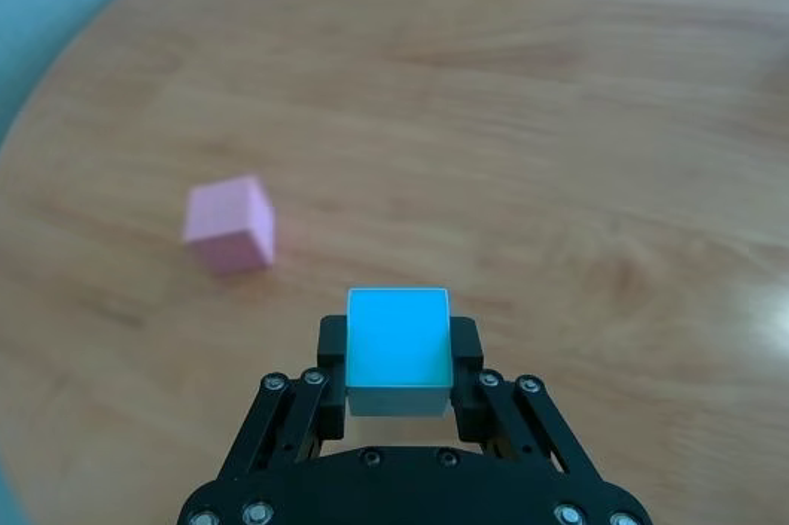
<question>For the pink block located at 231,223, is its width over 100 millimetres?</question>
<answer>No.</answer>
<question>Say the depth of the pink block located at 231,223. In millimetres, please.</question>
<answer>248 millimetres.</answer>
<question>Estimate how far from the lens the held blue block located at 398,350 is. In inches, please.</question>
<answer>6.4 inches.</answer>
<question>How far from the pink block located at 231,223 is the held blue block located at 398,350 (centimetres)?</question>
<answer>11.1 centimetres.</answer>
